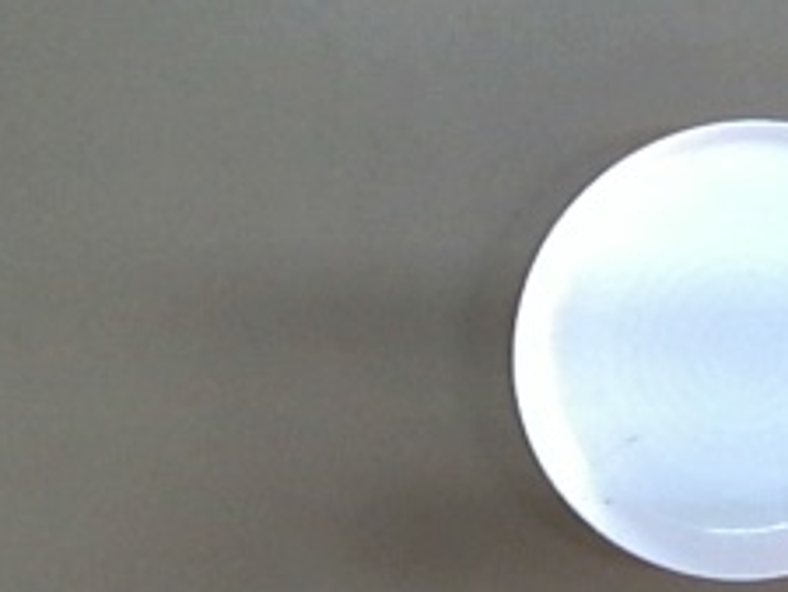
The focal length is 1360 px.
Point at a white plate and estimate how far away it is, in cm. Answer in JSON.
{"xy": [751, 306], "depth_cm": 54.4}
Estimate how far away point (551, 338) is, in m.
0.541
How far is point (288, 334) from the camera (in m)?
0.548
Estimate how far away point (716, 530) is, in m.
0.559
